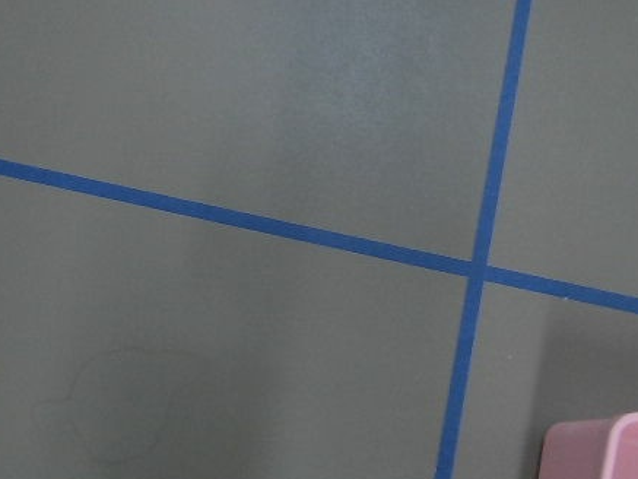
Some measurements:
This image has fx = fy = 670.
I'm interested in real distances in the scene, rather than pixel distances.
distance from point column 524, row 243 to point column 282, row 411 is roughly 18.6 cm
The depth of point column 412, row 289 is 42.7 cm.
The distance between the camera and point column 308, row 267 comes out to 42.6 cm.
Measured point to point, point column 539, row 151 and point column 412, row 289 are 12.6 cm apart.
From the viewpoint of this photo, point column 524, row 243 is 43.7 cm away.
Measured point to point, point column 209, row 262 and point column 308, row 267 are 6.3 cm apart.
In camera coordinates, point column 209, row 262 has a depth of 42.4 cm.
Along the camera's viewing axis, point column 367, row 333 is 42.0 cm out.
